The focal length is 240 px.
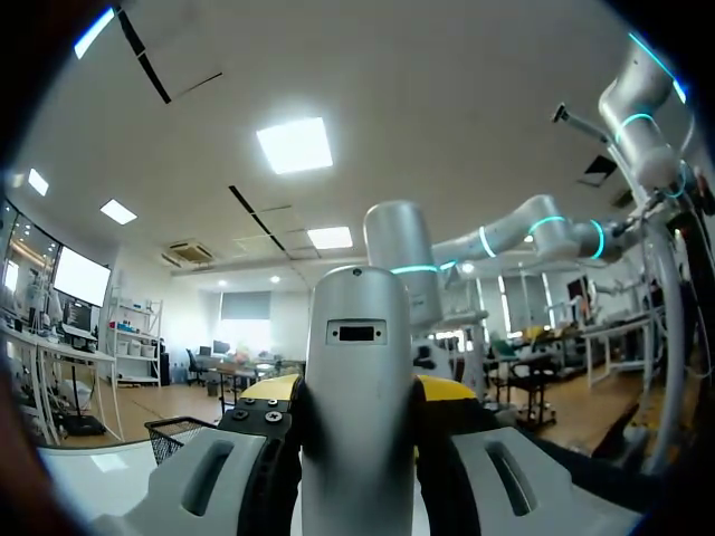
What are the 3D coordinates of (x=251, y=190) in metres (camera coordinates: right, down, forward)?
(-1.252, -0.969, 2.333)

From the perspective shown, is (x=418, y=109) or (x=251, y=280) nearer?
(x=418, y=109)

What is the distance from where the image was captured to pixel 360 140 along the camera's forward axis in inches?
73.40

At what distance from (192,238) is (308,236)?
197.8 cm

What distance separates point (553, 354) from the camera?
1.573 m

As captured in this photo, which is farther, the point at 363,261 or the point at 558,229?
the point at 363,261

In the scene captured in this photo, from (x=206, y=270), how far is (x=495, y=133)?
17.316 ft

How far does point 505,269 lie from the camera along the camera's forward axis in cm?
446.1

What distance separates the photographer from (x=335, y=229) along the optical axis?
10.788ft

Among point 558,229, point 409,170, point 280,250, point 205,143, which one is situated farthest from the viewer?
point 280,250

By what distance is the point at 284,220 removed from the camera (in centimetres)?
300.3

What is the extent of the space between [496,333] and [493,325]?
0.628ft

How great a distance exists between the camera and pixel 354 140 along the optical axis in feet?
6.108

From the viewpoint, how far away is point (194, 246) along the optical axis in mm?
3310

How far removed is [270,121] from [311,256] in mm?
2761

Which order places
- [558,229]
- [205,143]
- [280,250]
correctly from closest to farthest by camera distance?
[558,229] → [205,143] → [280,250]

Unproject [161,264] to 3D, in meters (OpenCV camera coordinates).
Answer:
(-4.345, -0.264, 3.722)

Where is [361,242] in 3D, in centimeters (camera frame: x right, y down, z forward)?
(-2.8, -53.4, 375.7)

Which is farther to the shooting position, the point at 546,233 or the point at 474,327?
the point at 474,327

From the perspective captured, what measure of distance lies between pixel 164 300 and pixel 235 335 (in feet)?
6.186

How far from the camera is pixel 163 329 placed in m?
3.597

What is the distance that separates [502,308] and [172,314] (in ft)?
23.741

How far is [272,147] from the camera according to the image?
175.1 centimetres
